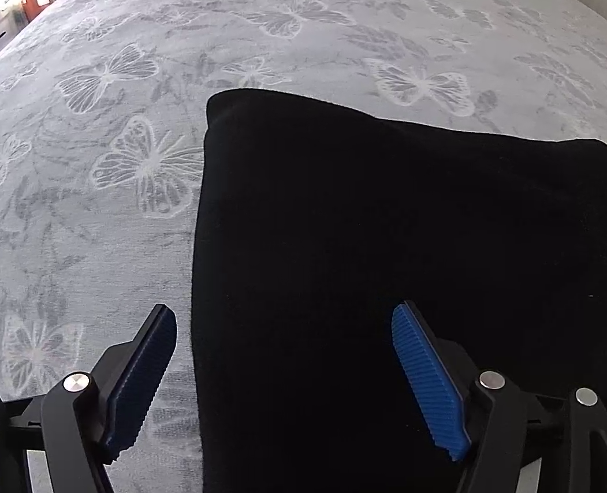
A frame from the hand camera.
nearer to lens (the spot at (381, 478) / the spot at (442, 226)): the spot at (381, 478)
nearer to lens (the spot at (346, 191) / the spot at (313, 445)): the spot at (313, 445)
nearer to lens (the spot at (265, 78) / the spot at (69, 18)): the spot at (265, 78)
